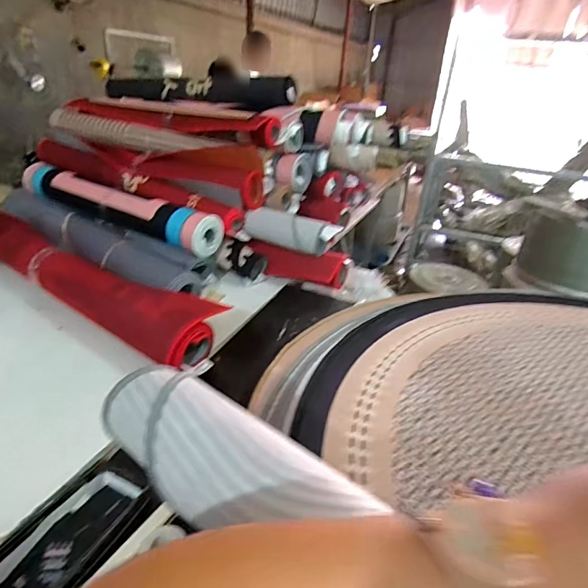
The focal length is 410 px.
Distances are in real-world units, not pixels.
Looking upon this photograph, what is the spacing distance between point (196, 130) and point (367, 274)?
833 mm

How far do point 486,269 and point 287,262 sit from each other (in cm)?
147.1

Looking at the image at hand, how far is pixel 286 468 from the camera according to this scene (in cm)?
31.3

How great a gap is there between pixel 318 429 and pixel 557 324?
52.4cm

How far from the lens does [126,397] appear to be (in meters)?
0.378

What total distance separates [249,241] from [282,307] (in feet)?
0.884

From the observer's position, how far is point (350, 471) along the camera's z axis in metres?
0.425

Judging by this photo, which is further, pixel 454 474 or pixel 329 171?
pixel 329 171

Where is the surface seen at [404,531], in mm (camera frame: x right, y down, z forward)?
(47, 100, 175)

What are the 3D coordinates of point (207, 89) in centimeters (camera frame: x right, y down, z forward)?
(-35.6, -83.8, 169.4)

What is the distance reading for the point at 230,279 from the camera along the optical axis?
1.351m

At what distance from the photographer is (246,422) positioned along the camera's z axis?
0.346m

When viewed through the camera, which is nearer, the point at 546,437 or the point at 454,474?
the point at 454,474

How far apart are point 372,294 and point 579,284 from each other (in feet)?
2.961

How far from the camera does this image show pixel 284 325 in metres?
1.164

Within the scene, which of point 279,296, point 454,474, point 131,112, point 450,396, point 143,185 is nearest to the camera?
point 454,474

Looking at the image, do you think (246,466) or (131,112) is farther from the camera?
(131,112)

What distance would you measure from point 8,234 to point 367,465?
1447 mm

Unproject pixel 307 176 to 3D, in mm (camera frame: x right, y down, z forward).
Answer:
(51, -445, 1570)

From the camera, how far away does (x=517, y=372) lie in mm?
604

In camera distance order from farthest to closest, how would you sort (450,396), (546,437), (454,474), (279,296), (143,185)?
(143,185) → (279,296) → (450,396) → (546,437) → (454,474)

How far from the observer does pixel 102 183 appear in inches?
60.68

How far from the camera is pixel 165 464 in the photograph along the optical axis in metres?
0.330
